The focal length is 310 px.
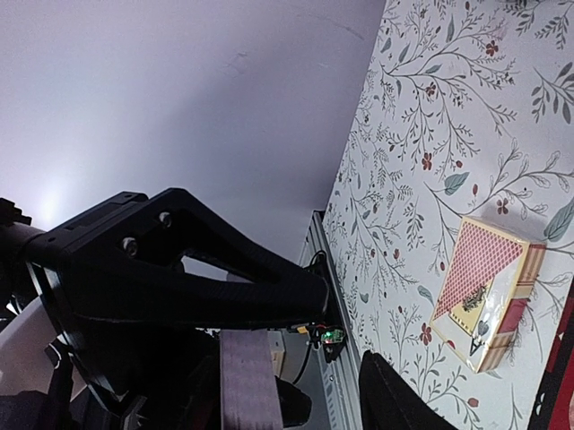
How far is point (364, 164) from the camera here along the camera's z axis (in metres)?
0.43

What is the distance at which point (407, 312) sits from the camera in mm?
278

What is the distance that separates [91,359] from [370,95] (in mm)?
448

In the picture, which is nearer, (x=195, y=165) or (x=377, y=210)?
(x=377, y=210)

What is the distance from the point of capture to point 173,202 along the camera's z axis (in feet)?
0.38

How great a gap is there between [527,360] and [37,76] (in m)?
0.79

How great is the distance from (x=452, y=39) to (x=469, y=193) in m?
0.15

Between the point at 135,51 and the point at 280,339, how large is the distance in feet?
2.53

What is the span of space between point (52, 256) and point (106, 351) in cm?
4.3

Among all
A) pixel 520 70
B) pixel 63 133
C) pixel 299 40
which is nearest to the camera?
pixel 520 70

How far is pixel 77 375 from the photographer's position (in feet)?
0.33

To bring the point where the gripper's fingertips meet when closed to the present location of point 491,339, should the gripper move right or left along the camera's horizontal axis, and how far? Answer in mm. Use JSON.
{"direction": "right", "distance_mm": 122}

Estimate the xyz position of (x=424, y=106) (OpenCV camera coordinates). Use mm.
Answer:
(141, -112, 284)

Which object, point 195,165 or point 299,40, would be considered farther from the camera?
point 195,165

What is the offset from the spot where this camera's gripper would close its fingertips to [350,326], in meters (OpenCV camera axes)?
(0.085, 0.106, 0.310)

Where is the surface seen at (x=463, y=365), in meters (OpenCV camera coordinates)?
(0.133, 0.116, 0.187)

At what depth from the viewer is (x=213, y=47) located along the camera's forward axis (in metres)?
0.46

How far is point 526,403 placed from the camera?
0.400 feet

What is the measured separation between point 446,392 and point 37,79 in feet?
2.56

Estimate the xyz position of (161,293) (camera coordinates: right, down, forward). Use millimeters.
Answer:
(-35, 22, 77)

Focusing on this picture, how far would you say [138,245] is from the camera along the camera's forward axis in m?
0.09

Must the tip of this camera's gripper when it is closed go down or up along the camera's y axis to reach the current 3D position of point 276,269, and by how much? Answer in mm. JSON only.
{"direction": "up", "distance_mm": 34}

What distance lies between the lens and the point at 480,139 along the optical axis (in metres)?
0.20

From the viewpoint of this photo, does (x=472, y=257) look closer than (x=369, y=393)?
No

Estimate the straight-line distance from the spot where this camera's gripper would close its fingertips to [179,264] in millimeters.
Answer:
62

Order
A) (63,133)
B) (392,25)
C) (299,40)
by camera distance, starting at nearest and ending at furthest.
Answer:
(392,25) < (299,40) < (63,133)

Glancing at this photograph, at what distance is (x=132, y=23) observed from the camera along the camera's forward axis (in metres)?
0.41
